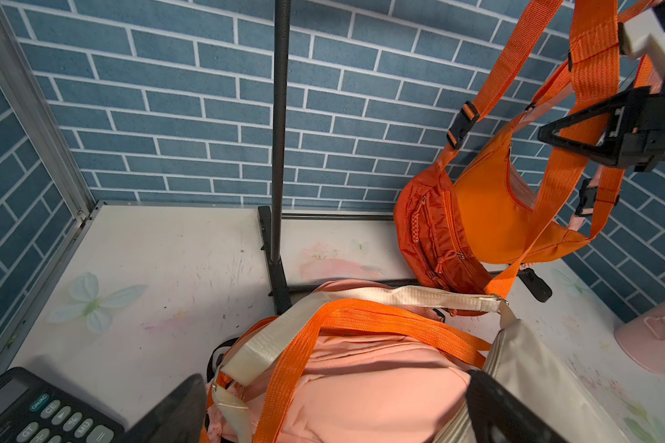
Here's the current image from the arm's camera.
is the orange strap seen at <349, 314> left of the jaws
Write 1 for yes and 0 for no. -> 0
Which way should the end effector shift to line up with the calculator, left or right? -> Hmm, left.
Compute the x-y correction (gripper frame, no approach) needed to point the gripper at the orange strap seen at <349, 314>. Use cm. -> You'd move 1.4 cm to the right and 13.7 cm down.
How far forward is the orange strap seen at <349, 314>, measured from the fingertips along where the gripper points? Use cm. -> Estimated 16.8 cm.
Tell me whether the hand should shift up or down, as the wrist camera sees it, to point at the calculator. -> Down from the camera's view.
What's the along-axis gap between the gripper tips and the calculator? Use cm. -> About 10.5 cm.
